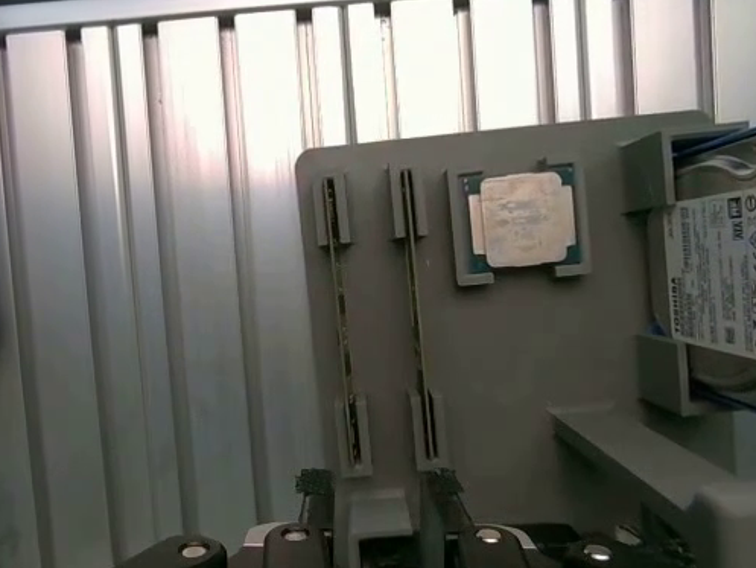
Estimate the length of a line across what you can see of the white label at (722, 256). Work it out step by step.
Real span: about 6.2 cm
Edge pixels: (718, 194), (730, 354)
Apparent span = sqrt((730 - 718)^2 + (354 - 194)^2) = 160 px
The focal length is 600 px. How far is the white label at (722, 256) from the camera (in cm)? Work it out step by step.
Distance from the camera = focal length * real span / apparent span = 600 * 6.2 / 160 = 23.2 cm
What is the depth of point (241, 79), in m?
0.306
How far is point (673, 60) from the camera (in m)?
0.298
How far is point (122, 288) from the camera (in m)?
0.311
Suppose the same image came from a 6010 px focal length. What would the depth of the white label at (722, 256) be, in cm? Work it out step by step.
Distance from the camera = focal length * real span / apparent span = 6010 * 6.2 / 160 = 232.9 cm
